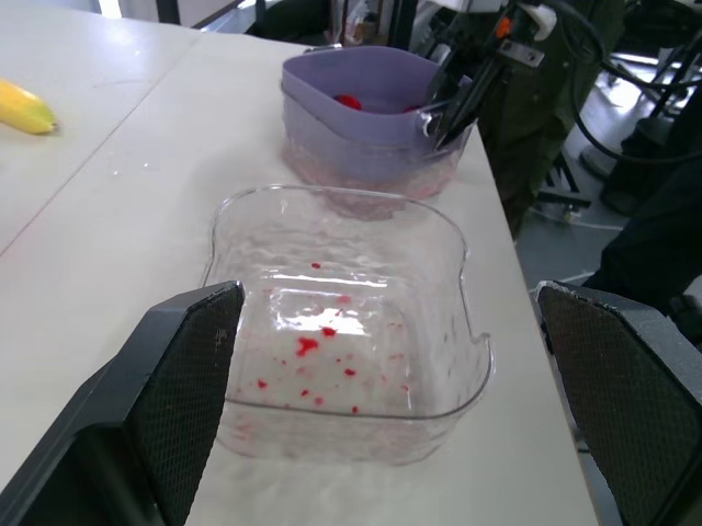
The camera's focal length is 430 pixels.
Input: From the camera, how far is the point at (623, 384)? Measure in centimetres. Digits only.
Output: 7.1
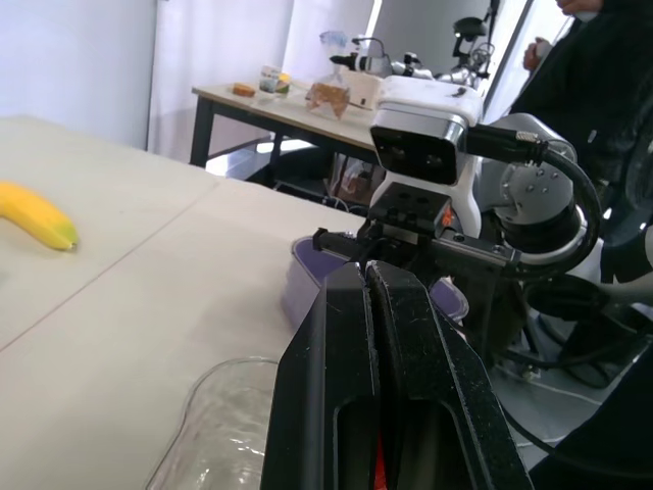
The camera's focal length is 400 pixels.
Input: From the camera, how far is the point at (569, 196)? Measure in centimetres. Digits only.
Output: 26.4
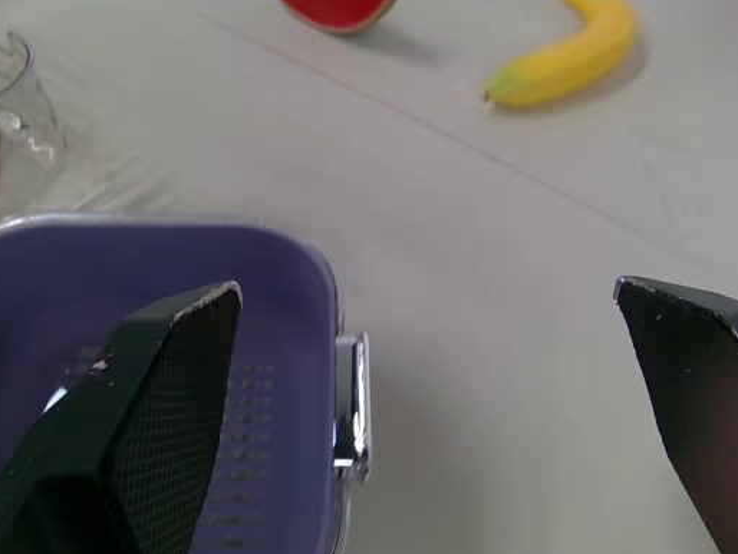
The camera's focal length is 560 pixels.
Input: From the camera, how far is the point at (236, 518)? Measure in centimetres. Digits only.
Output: 21.3
